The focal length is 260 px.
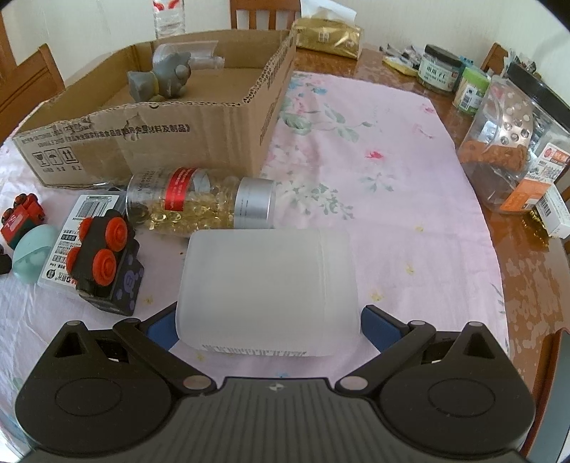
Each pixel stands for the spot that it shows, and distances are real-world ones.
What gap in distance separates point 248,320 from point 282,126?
0.665 feet

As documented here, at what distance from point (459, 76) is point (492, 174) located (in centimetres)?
27.0

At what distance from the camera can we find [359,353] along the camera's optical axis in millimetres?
137

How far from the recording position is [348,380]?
57 millimetres

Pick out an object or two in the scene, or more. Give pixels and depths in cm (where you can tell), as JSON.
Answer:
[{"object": "frosted white plastic box", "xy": [267, 289], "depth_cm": 11.3}, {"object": "wooden table", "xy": [527, 256]}, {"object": "large clear jar", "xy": [509, 142]}, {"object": "silver cap", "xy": [254, 203], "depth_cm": 14.4}]

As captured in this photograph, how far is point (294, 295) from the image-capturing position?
0.113 m

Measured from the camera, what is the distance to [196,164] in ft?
0.544

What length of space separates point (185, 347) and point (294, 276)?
7.8 centimetres

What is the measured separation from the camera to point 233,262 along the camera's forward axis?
11.9cm

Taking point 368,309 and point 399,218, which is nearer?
point 368,309

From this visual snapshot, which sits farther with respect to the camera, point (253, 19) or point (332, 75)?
point (253, 19)

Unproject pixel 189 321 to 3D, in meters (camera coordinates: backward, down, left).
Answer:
(-0.107, 0.033, 0.037)

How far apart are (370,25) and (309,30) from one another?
865 millimetres

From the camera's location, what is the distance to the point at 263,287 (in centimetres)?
11.4

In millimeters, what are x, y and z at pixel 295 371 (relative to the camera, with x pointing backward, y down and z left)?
(-132, 69, -11)

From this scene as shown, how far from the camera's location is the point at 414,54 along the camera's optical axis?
1.409ft

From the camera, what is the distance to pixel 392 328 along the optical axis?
0.320 ft

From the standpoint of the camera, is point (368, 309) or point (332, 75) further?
point (332, 75)
